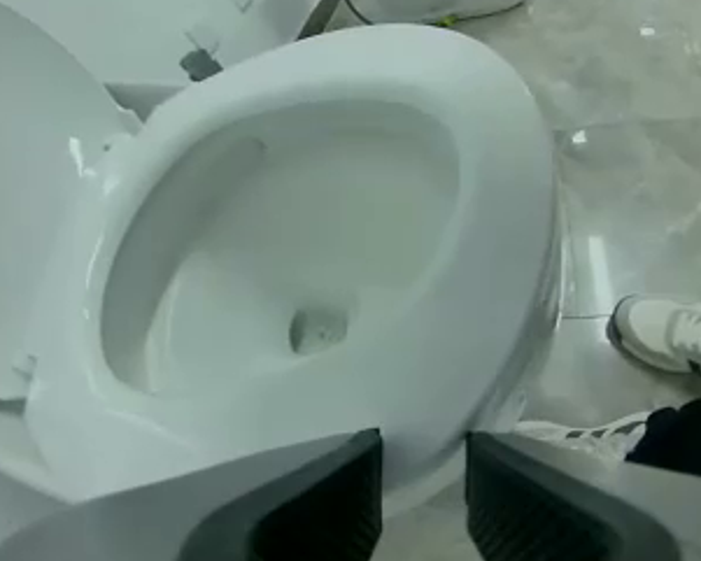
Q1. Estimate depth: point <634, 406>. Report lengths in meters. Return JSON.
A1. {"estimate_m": 0.389}

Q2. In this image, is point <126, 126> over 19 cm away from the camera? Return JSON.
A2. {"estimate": true}

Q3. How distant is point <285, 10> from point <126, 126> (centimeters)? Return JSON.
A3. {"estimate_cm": 103.0}

